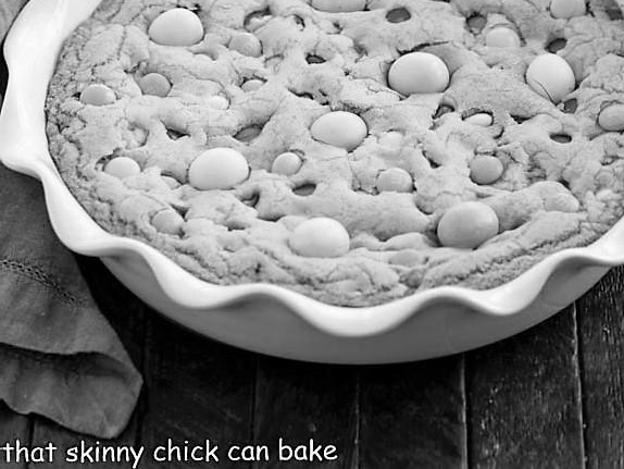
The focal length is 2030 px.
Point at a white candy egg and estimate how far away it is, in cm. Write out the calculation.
Location: (419, 74)
Endpoints: (388, 74), (449, 74)
Span in pixels = 449 - 388 = 61 px
True span ~ 2.3 cm
Depth = focal length * true span / span in pixels = 2030 * 2.3 / 61 = 76.5 cm
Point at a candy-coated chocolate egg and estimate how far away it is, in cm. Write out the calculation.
Location: (217, 169)
Endpoints: (188, 174), (247, 164)
Span in pixels = sqrt((247 - 188)**2 + (174 - 164)**2) = 60 px
True span ~ 2.2 cm
Depth = focal length * true span / span in pixels = 2030 * 2.2 / 60 = 74.4 cm
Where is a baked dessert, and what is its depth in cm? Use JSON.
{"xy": [359, 109], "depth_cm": 76.8}
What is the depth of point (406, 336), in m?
0.699
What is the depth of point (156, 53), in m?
0.793
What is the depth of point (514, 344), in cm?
74.2
